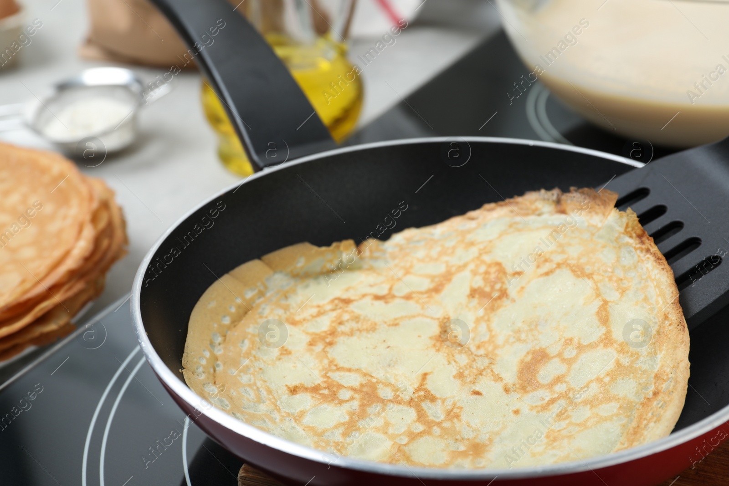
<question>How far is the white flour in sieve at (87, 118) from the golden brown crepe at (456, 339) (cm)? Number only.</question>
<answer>31.0</answer>
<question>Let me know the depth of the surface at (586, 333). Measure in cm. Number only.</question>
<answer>37.6</answer>
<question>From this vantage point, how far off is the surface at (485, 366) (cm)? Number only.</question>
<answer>37.8</answer>
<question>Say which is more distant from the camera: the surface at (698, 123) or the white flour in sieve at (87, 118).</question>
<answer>white flour in sieve at (87, 118)</answer>
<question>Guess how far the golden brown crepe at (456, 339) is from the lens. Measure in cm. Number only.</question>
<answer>38.8</answer>
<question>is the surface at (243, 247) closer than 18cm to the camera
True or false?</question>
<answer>false</answer>
